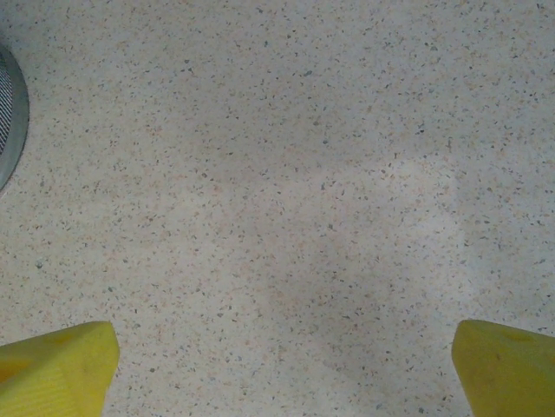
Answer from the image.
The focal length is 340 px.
Which lies at a shorter distance from the camera: point (440, 331) or point (106, 241)? Format: JSON
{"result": "point (440, 331)"}
Report the point-to-point distance between point (363, 29) and point (148, 375). I need it in cm. Format: JSON
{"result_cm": 33}
What is the distance between the camera and point (363, 29) (cm)? Format: JSON
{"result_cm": 28}
Estimate the camera's range to point (85, 267). I need it in cm. Format: JSON
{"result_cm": 29}
Find the distance between point (195, 228) and point (85, 267). I need it in cm. Format: JSON
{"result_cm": 10}
How far into the scene is point (195, 228), counting from the camera (cm)? Format: JSON
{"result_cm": 28}
Report the depth value at point (148, 375). I need it in cm. Format: JSON
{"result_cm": 27}
How far is point (197, 346) located from point (440, 331) (cm)? Format: JSON
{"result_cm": 18}
